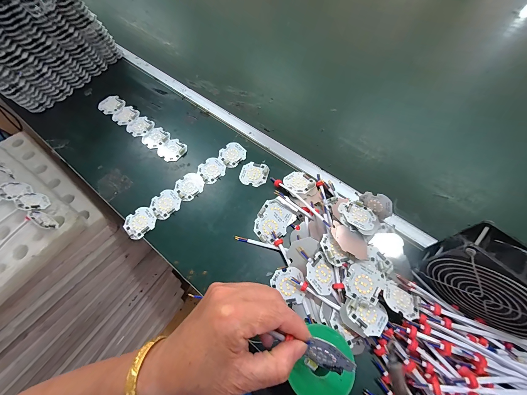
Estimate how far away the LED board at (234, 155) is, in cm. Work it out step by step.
Endpoints: (223, 163), (241, 145)
Physical size ≈ 4.6 cm
Size in the image = √((241 - 223)² + (163 - 145)²) = 25 px
Focal length ≈ 240 px
Distance = focal length · physical size / size in the image = 240 · 4.6 / 25 = 44.2 cm
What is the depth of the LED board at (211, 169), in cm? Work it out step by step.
Endpoints: (202, 177), (222, 161)
Physical size ≈ 4.6 cm
Size in the image = √((222 - 202)² + (177 - 161)²) = 26 px
Distance = focal length · physical size / size in the image = 240 · 4.6 / 26 = 42.5 cm
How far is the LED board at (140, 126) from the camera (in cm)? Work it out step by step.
Endpoints: (132, 136), (152, 120)
Physical size ≈ 4.9 cm
Size in the image = √((152 - 132)² + (136 - 120)²) = 26 px
Distance = focal length · physical size / size in the image = 240 · 4.9 / 26 = 45.2 cm
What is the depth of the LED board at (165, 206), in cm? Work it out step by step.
Endpoints: (153, 212), (178, 195)
Physical size ≈ 5.0 cm
Size in the image = √((178 - 153)² + (212 - 195)²) = 30 px
Distance = focal length · physical size / size in the image = 240 · 5.0 / 30 = 40.0 cm
